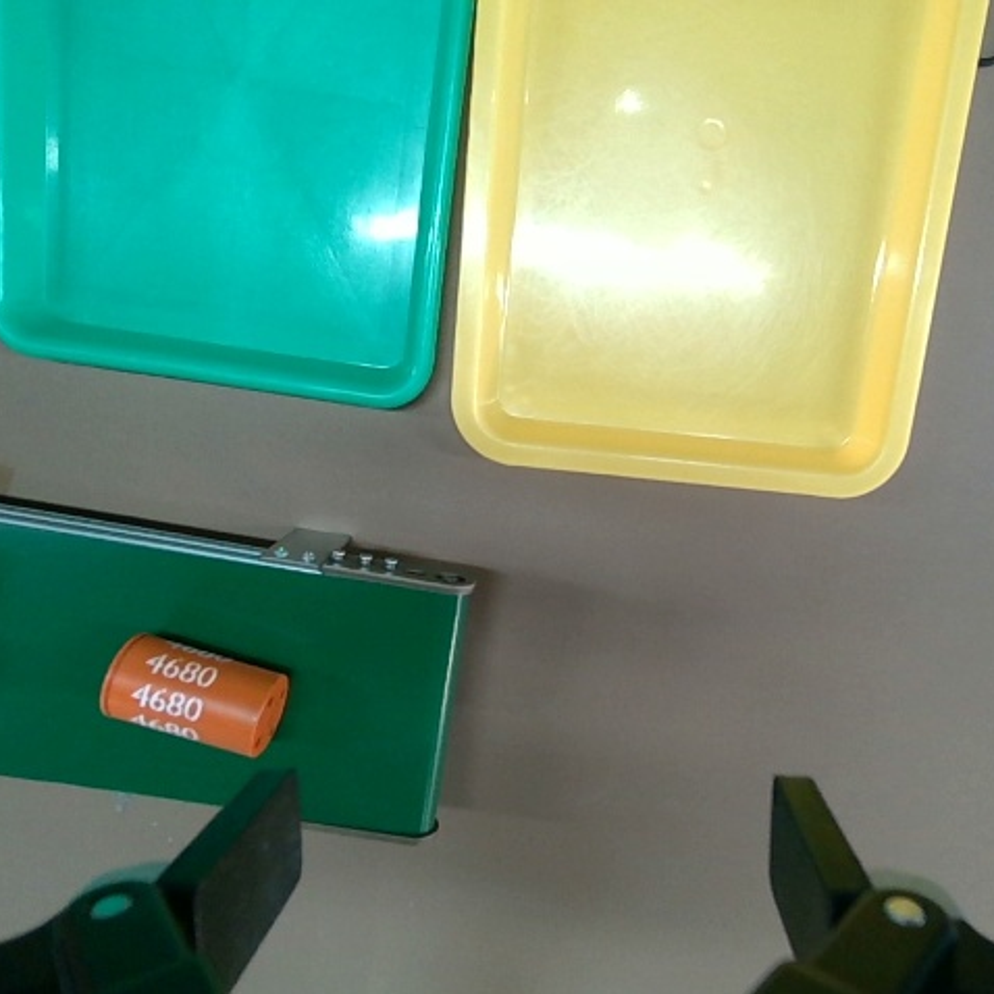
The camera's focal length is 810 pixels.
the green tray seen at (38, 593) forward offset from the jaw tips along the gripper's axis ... 27 centimetres.
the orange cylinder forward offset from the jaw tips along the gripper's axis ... 25 centimetres.
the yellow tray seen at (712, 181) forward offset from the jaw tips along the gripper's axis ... 32 centimetres.
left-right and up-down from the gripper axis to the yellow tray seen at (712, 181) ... 8 centimetres right; 21 centimetres up.
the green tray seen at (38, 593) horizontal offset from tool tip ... 29 centimetres left.
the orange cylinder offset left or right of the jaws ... 20 centimetres left.
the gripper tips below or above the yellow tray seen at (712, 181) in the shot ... Below.
